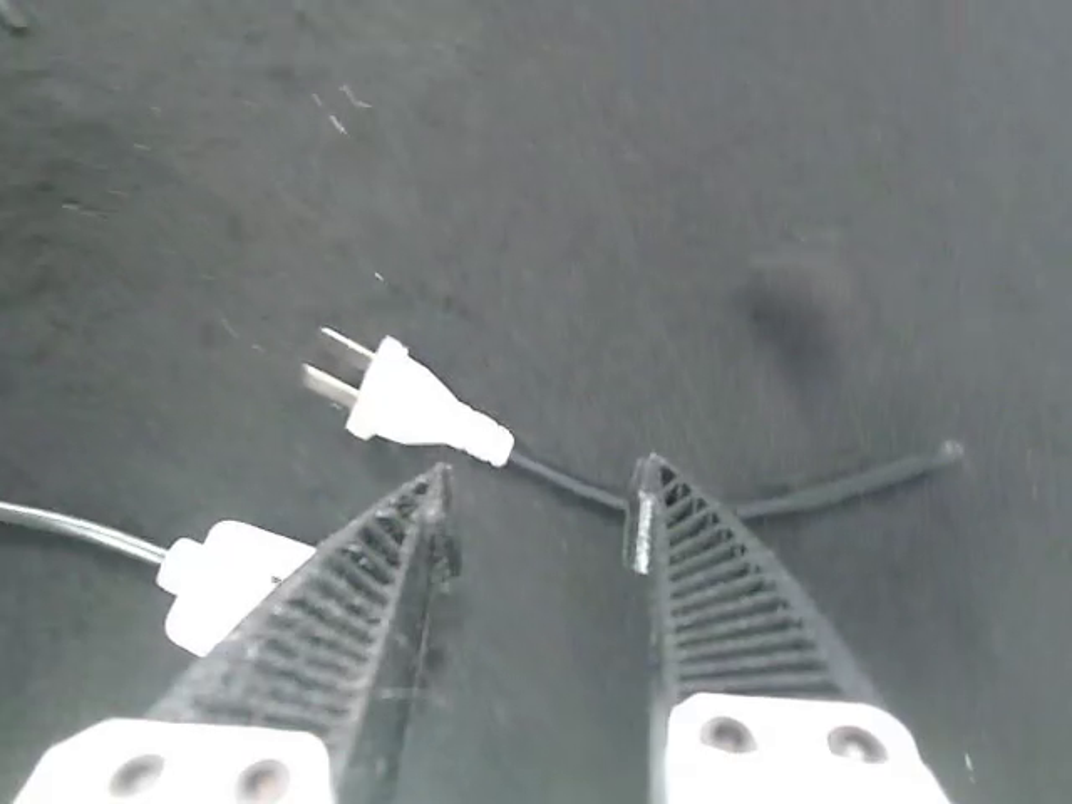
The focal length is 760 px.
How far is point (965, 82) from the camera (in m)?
0.249
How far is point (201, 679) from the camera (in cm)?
8.3
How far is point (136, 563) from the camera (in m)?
0.179
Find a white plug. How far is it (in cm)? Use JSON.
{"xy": [404, 406], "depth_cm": 19.5}
